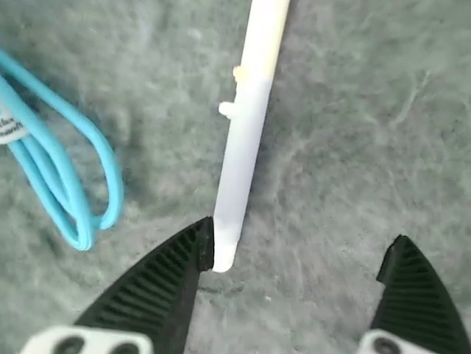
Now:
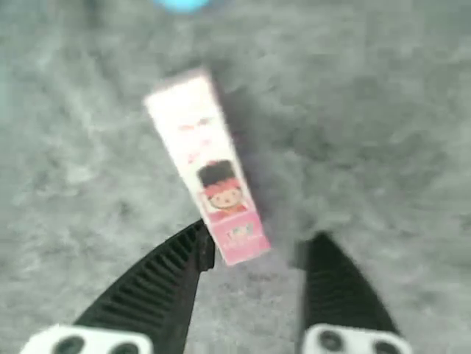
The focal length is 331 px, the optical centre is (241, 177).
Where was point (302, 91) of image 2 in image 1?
hidden
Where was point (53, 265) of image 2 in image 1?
out of view
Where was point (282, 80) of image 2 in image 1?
hidden
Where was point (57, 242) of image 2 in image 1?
out of view
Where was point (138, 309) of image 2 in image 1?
on the gripper
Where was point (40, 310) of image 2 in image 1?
out of view
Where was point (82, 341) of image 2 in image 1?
on the gripper
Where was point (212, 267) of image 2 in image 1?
on the gripper
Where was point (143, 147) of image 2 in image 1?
hidden
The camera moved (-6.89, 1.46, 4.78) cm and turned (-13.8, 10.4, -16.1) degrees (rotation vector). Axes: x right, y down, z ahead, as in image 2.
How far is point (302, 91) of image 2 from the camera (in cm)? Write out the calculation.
Same point in image 1: hidden, so can't triangulate
Depth by eye ≈ 9.7 cm
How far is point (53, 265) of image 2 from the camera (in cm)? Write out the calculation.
Same point in image 1: out of view, so can't triangulate
Depth by eye ≈ 13.2 cm
